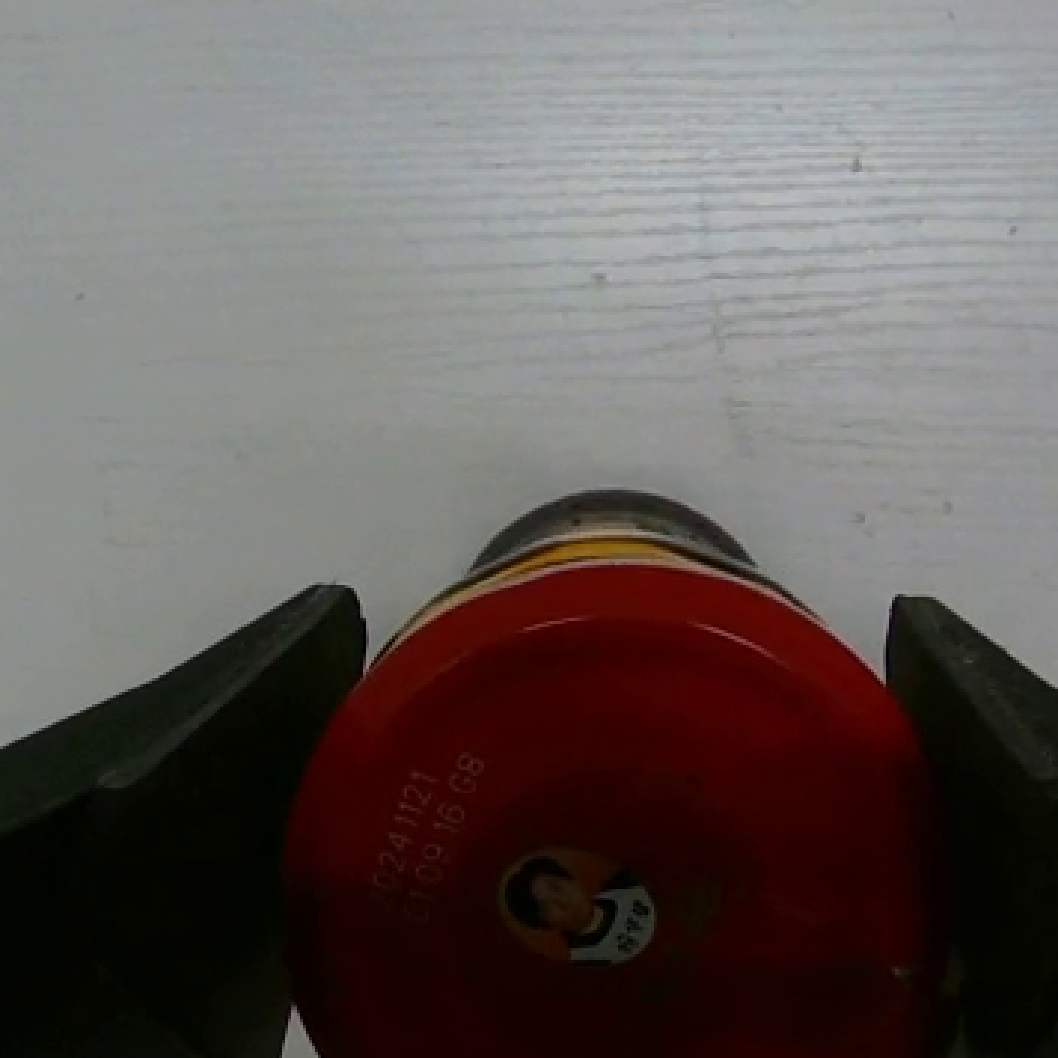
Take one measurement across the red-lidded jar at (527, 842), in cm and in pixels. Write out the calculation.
True span: about 6.1 cm
Edges: (289, 842), (937, 842)
Span in pixels = 937 - 289 = 648 px
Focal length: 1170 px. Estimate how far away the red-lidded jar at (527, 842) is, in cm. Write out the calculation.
Depth = focal length * true span / span in pixels = 1170 * 6.1 / 648 = 11.0 cm
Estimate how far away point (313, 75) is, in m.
0.242
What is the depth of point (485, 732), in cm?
10.7
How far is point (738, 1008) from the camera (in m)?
0.109
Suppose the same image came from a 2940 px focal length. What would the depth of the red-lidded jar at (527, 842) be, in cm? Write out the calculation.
Depth = focal length * true span / span in pixels = 2940 * 6.1 / 648 = 27.7 cm
